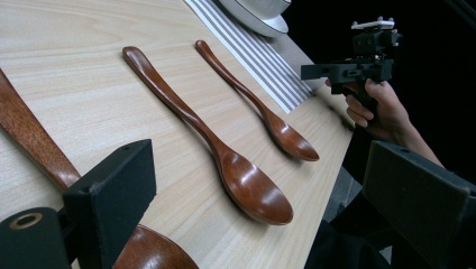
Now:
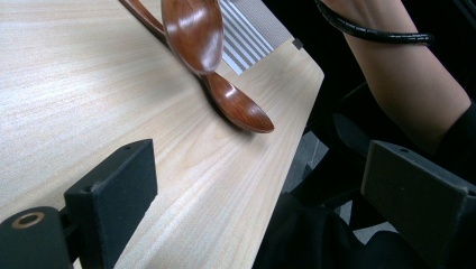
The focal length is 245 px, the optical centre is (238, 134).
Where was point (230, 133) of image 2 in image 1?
[284, 160]
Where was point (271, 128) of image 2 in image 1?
[316, 157]
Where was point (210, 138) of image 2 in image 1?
[270, 162]
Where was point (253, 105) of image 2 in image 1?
[301, 139]
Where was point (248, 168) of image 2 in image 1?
[299, 189]
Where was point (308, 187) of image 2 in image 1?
[344, 220]
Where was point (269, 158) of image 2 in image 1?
[315, 183]
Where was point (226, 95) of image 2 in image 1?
[281, 131]
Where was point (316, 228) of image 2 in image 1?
[354, 253]
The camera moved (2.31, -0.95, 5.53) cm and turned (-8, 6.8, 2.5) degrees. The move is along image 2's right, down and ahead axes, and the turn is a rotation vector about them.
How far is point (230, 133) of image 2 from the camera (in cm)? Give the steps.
Match in image 1: (284, 160)
Lens distortion: small
With the camera's turn undone = (284, 160) rotated by (8, -6.8, -2.5) degrees = (255, 124)
Disparity in x = 255 - 230 = 25 px
Pixels from centre = 255 - 238 = 17 px
Depth = (focal length * move right - pixels from centre * move ahead) / disparity = (245 * 2.31 - 17 * 5.53) / 25 = (565.95 - 94.01) / 25 = 471.94 / 25 = 18.9 cm
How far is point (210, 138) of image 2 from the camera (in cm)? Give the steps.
Match in image 1: (270, 162)
Lens distortion: small
With the camera's turn undone = (270, 162) rotated by (8, -6.8, -2.5) degrees = (241, 127)
Disparity in x = 241 - 210 = 31 px
Pixels from centre = 241 - 238 = 3 px
Depth = (focal length * move right - pixels from centre * move ahead) / disparity = (245 * 2.31 - 3 * 5.53) / 31 = (565.95 - 16.59) / 31 = 549.36 / 31 = 17.7 cm
